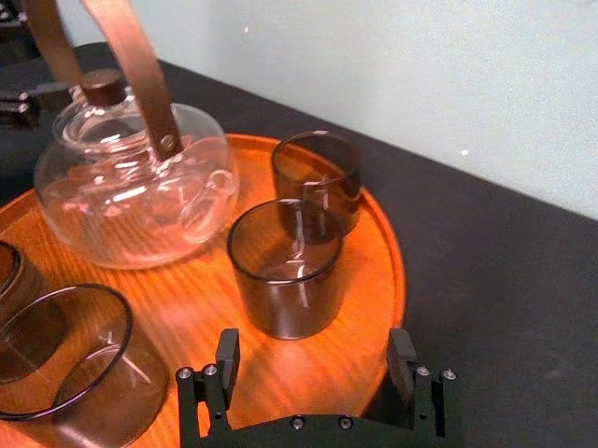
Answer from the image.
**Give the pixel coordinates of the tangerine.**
Tangerine not visible.

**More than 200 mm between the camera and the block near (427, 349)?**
Not in this picture.

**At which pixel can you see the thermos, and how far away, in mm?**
No thermos in this image.

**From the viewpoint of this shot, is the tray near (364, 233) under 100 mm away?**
No.

